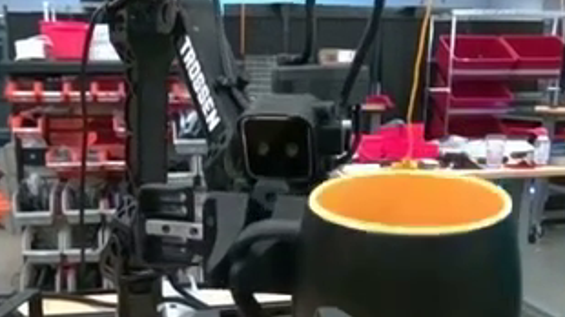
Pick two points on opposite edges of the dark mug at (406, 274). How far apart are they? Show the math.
Real size ≈ 13.1 cm
Endpoints: (232, 250), (519, 291)
Size in the image = √((519 - 232)² + (291 - 250)²) = 290 px
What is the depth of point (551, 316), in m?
2.747
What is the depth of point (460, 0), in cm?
483.5
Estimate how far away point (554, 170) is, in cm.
248.0
